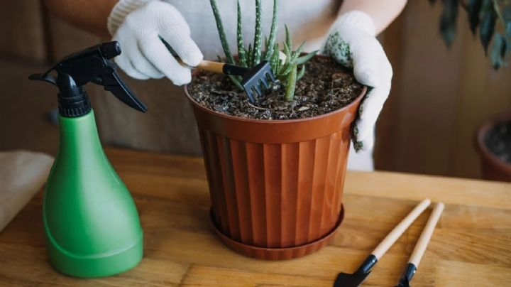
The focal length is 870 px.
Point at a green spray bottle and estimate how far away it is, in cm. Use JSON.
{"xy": [89, 175], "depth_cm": 97.5}
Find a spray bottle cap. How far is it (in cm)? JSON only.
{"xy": [86, 74], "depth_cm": 93.2}
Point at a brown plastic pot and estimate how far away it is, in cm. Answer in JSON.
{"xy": [275, 179], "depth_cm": 97.0}
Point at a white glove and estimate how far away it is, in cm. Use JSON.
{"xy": [364, 66], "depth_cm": 98.2}
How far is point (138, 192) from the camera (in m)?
1.174
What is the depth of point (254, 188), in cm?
98.2
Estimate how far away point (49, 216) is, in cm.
100.0
